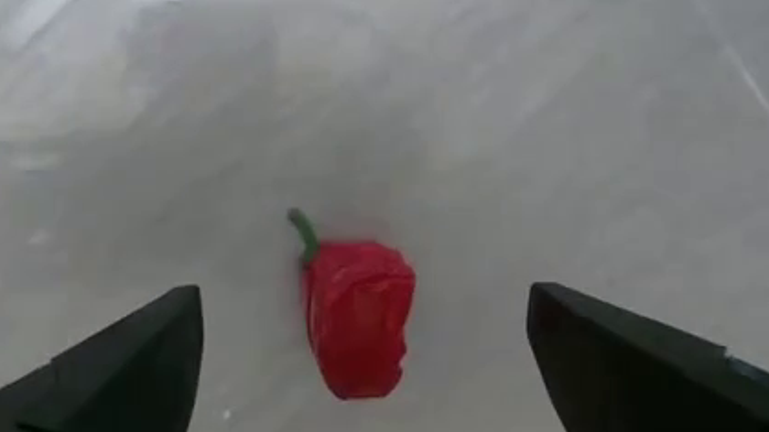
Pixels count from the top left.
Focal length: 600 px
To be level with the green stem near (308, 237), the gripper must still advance 34 mm.
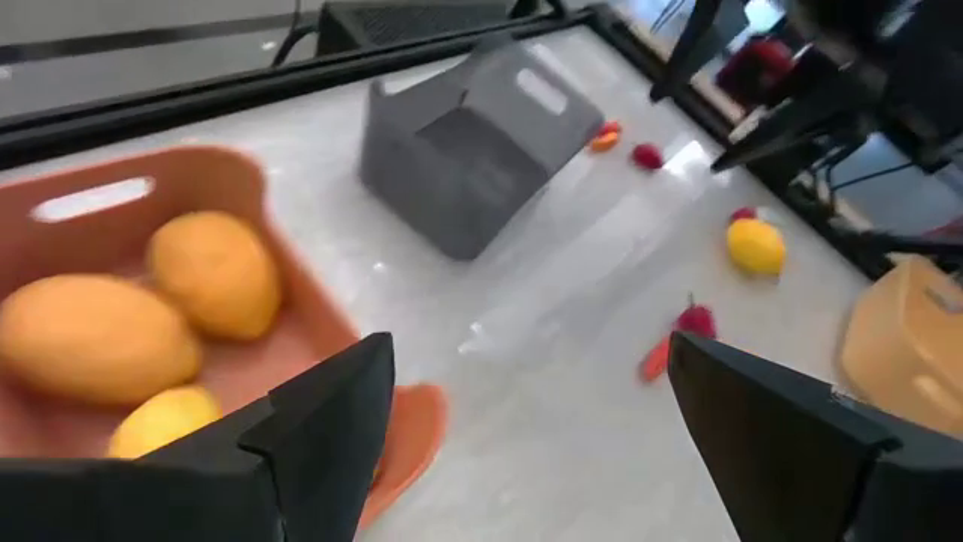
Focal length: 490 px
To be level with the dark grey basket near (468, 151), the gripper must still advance 384 mm.
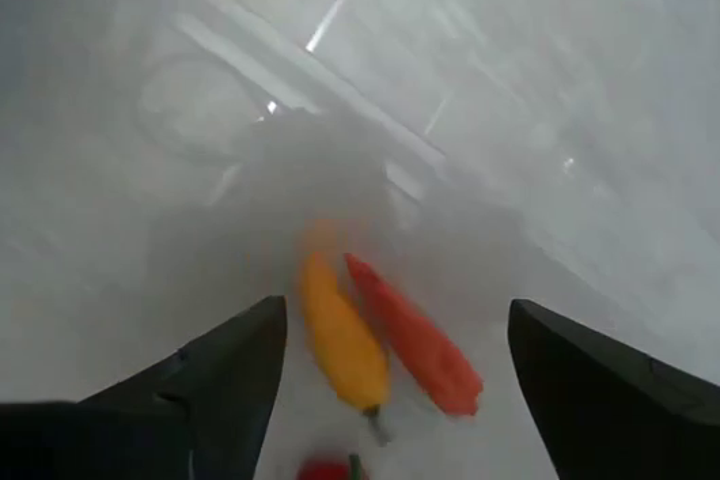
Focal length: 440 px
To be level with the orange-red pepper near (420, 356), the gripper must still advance 6 mm.
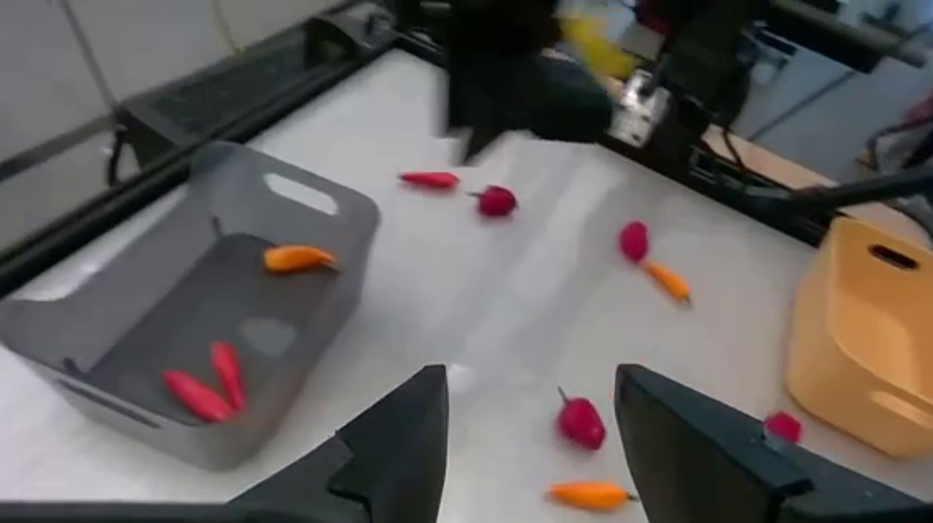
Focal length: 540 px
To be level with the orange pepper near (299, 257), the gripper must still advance 309 mm.
